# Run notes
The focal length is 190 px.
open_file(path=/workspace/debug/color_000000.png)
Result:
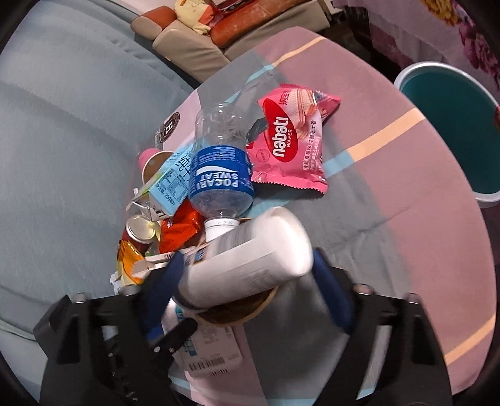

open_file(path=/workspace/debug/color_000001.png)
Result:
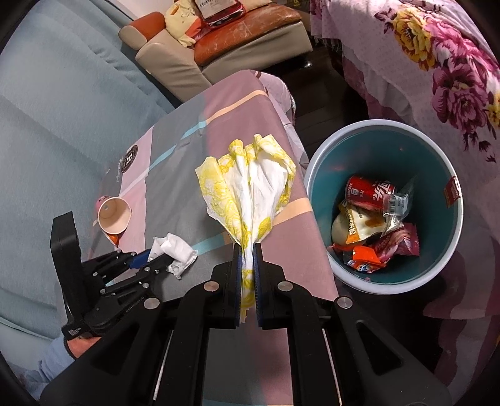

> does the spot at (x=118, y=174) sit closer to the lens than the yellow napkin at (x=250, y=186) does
no
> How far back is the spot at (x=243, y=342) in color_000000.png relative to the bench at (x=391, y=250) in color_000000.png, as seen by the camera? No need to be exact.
2 in
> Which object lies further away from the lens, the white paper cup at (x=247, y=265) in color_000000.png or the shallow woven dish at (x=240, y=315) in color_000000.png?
the shallow woven dish
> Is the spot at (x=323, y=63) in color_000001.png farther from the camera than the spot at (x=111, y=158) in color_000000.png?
yes
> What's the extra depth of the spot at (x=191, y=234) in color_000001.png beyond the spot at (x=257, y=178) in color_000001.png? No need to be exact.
4 in
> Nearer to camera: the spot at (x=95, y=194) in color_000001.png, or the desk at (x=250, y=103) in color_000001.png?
the desk at (x=250, y=103) in color_000001.png
